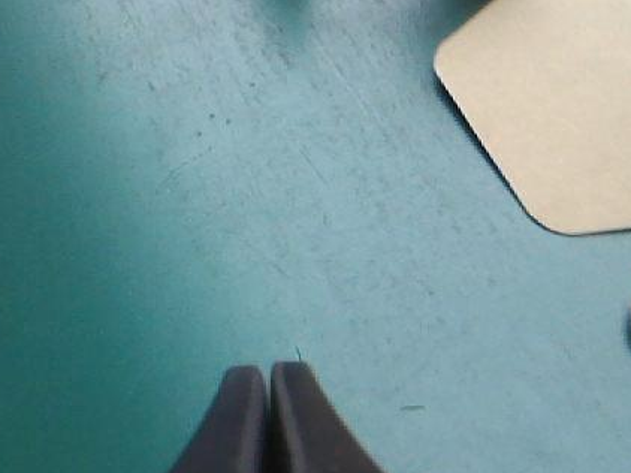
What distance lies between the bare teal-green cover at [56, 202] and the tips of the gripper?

About 28.8 cm from the bare teal-green cover at [56, 202].

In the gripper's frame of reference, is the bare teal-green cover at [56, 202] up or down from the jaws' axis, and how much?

The gripper's vertical error to the bare teal-green cover at [56, 202], expressed in its own frame, is 5.3 cm down.

